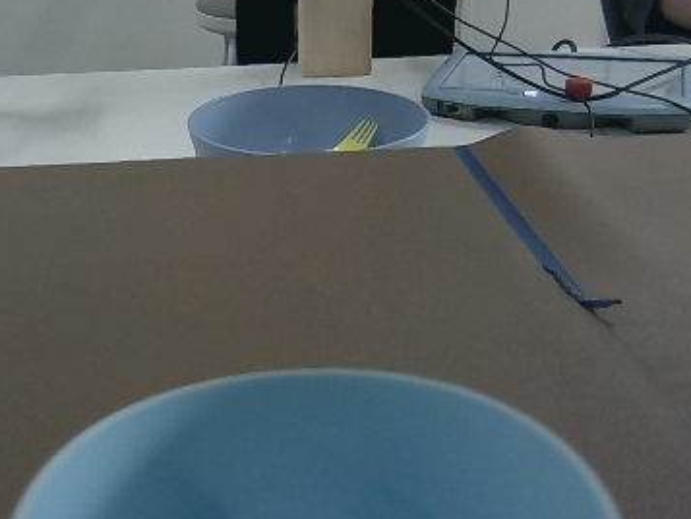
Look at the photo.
- Looking at this photo, what's the depth of the spot at pixel (179, 312)? No need to be exact. Reply in plain English.
- The spot at pixel (179, 312) has a depth from the camera of 43 cm.
- How far are the spot at pixel (262, 204) and the spot at pixel (657, 91) from each other? No need to be exact. Reply in plain English.
- The spot at pixel (262, 204) and the spot at pixel (657, 91) sit about 63 cm from each other.
- Between the spot at pixel (585, 384) and the spot at pixel (153, 105), how far is it? No need to be exact. Reply in plain English.
- The straight-line distance between the spot at pixel (153, 105) and the spot at pixel (585, 384) is 83 cm.
- At what distance from the camera does the spot at pixel (12, 88) appear? No need to be exact. Reply in plain English.
- From the lens, the spot at pixel (12, 88) is about 118 cm away.
- Could you estimate how far the spot at pixel (20, 518) is from the camera? No need to be exact. Reply in plain English.
- The spot at pixel (20, 518) has a depth from the camera of 15 cm.
